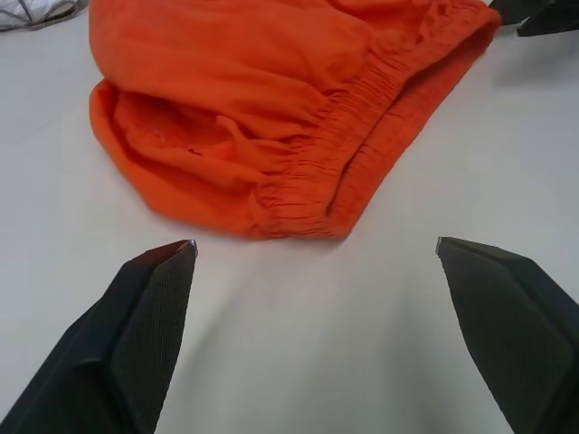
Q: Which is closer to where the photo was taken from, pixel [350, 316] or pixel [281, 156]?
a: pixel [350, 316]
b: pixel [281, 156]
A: a: pixel [350, 316]
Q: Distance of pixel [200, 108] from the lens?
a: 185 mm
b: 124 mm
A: a: 185 mm
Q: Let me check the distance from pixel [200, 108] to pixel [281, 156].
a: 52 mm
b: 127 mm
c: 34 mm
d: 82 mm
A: a: 52 mm
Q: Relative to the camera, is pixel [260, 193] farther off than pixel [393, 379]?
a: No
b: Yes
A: b: Yes
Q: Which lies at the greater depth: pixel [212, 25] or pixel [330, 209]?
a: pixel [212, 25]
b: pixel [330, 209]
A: a: pixel [212, 25]
